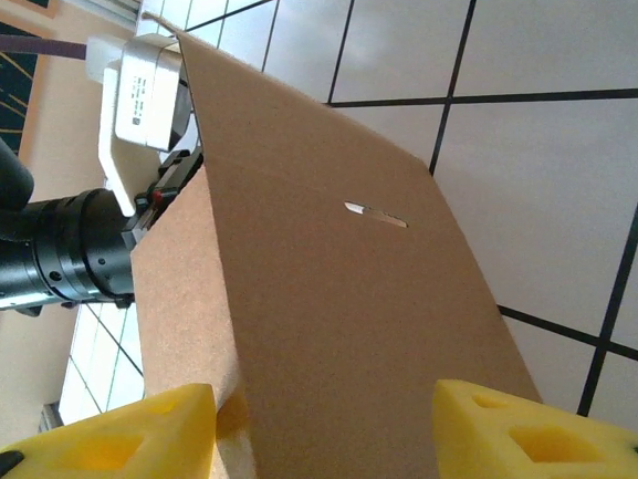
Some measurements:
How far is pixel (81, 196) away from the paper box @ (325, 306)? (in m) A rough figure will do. Just about 0.17 m.
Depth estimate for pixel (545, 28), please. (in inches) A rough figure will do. Roughly 8 in.
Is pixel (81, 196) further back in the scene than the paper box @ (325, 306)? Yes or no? yes
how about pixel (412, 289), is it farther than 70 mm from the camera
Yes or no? yes
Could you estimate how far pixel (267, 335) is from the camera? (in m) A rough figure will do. Approximately 0.10 m.
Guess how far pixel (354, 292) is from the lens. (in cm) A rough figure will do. Close to 13 cm.
